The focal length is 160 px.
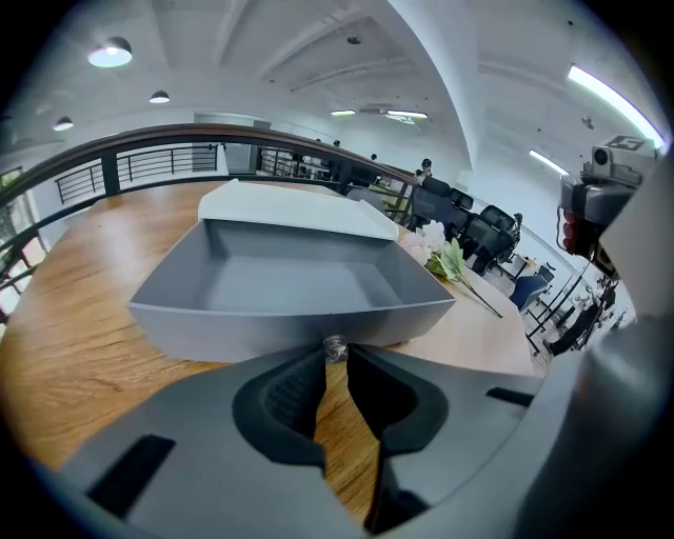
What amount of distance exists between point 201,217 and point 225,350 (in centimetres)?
14.0

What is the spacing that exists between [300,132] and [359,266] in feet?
21.914

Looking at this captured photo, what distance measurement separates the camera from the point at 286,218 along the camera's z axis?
0.551 ft

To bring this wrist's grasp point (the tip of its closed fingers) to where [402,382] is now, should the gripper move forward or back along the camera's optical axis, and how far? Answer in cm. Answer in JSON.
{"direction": "back", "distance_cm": 5.4}

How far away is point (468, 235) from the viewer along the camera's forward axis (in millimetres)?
1396

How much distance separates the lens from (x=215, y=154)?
361.7 centimetres

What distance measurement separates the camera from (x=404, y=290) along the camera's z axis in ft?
0.612

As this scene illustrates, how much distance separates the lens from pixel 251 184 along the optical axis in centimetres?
23.4

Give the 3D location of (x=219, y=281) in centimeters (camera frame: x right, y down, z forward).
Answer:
(-12.8, 1.5, 15.1)

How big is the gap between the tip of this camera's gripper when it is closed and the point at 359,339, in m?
0.020

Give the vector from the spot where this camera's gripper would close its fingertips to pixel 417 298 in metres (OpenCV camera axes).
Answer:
(0.083, -0.019, 0.058)

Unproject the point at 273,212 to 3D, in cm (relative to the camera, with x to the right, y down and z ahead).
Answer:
(-7.2, -6.4, 16.8)

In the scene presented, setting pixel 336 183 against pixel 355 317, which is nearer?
pixel 355 317

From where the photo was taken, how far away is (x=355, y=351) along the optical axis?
0.089 m

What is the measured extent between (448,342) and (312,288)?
0.194 m

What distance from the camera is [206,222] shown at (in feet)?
0.478

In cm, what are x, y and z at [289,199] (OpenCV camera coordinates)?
(-7.0, -10.0, 21.7)

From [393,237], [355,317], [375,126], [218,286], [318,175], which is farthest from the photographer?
[375,126]

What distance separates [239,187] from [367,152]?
616.5 cm

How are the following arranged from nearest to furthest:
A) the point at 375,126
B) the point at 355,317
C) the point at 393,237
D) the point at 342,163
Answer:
the point at 355,317, the point at 393,237, the point at 342,163, the point at 375,126

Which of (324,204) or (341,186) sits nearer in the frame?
(324,204)

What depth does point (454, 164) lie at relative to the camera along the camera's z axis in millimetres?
3708

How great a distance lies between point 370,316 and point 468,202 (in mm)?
2327

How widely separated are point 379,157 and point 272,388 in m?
6.228

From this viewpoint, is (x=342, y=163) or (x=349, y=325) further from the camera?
(x=342, y=163)

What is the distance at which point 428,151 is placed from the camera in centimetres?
394.4

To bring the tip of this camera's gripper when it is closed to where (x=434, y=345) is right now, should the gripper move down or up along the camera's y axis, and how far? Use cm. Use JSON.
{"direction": "down", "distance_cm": 4.4}
